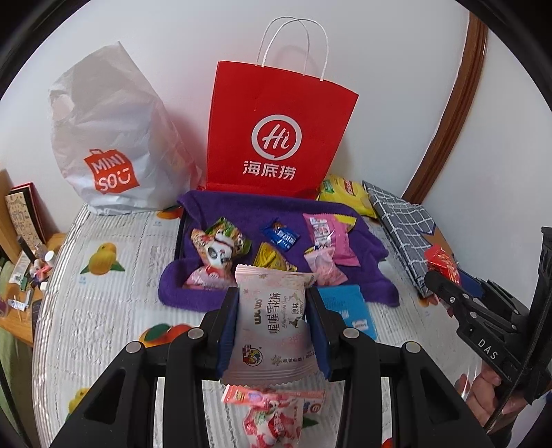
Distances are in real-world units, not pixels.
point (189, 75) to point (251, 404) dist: 0.534 m
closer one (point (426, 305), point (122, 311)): point (122, 311)
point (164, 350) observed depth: 0.069 m
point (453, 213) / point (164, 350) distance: 0.769 m
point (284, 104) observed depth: 0.282 m
